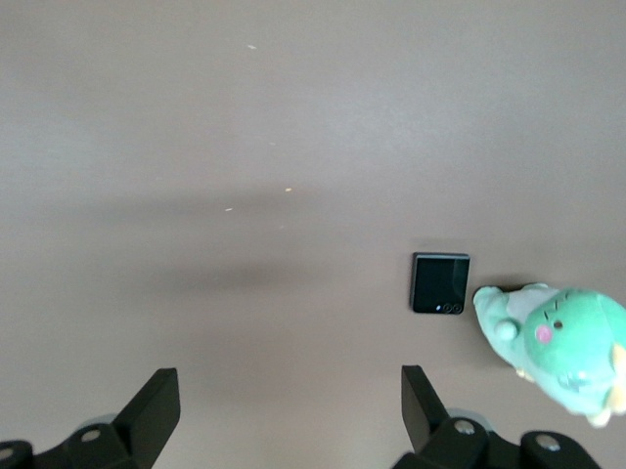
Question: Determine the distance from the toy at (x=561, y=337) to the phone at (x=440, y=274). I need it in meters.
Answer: Approx. 0.166 m

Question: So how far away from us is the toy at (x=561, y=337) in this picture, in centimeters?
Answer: Approx. 36.1 cm

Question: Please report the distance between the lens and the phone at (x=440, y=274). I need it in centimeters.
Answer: Approx. 50.4 cm

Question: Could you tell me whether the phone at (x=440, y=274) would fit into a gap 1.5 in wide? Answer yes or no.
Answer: No

